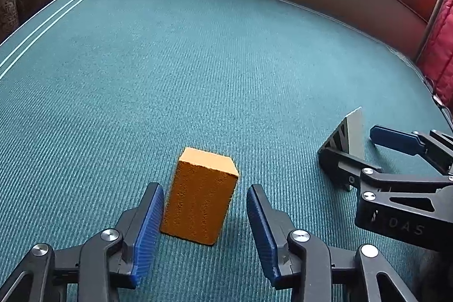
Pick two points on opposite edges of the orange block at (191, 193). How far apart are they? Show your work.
Physical span ≈ 2.8 cm
Opposite edges: (171, 188), (228, 204)
Span in the image = √((228 − 171)² + (204 − 188)²) = 59 px
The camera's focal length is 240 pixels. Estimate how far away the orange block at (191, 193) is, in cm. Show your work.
Depth = focal length × physical span ÷ span in the image = 240 × 2.8 ÷ 59 = 11.4 cm
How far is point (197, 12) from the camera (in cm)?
29.4
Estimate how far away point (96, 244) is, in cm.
6.9
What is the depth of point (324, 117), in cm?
20.4
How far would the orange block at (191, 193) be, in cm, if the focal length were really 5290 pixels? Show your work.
Depth = focal length × physical span ÷ span in the image = 5290 × 2.8 ÷ 59 = 251.1 cm
